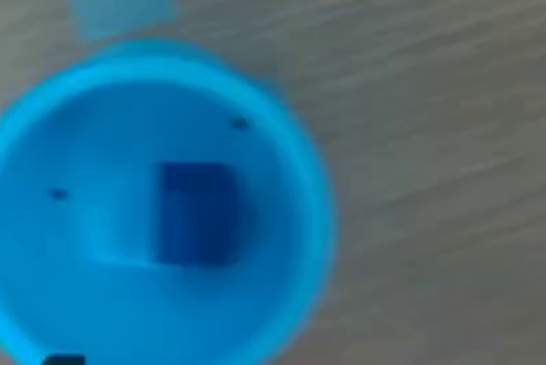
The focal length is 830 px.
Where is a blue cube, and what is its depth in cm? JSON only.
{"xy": [197, 215], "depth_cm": 26.8}
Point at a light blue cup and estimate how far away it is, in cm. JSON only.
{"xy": [145, 227], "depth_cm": 29.3}
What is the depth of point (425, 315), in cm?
30.9
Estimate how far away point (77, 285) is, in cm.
27.3
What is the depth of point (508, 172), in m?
0.295
